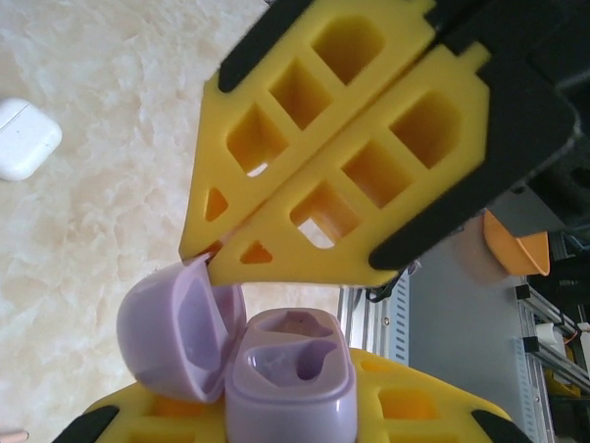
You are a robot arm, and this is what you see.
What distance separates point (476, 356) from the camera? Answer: 61.8 centimeters
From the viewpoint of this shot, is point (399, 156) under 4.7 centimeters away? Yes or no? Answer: no
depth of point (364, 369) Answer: 7.9 centimeters
